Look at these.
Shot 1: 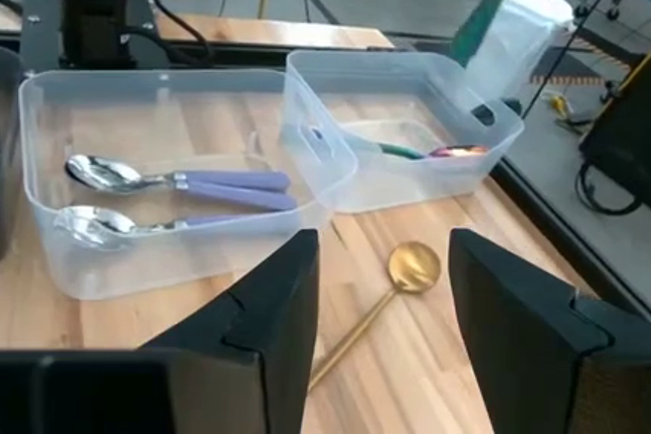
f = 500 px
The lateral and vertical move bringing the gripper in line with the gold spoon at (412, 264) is 3.9cm right and 14.8cm down.
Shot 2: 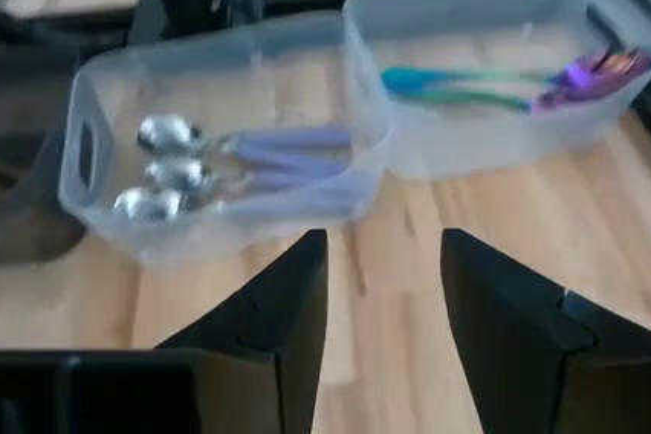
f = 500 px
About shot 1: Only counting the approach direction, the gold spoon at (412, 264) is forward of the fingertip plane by 22.5cm.
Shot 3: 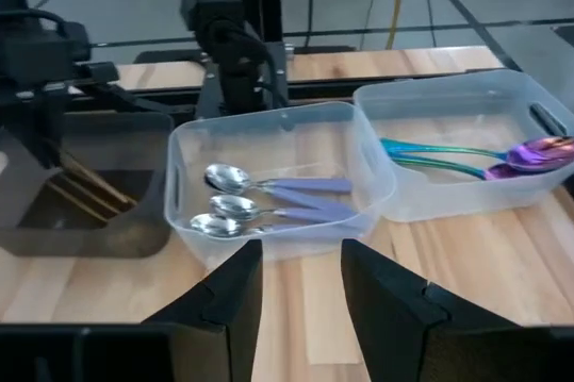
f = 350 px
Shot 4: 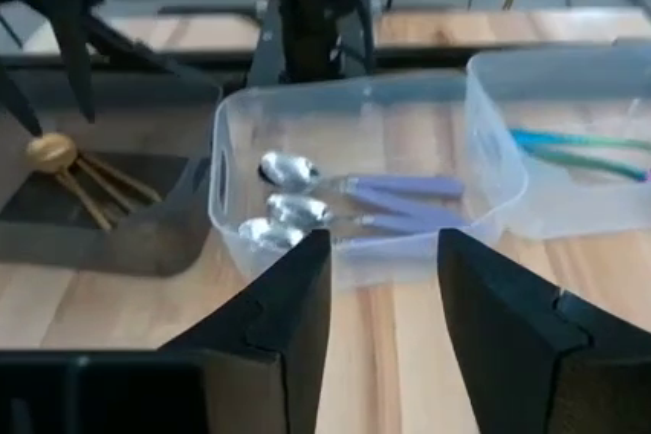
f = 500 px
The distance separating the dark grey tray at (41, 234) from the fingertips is 29.1cm.
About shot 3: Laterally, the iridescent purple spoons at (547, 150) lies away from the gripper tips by 25.0cm right.
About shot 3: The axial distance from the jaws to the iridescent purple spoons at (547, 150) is 22.4cm.
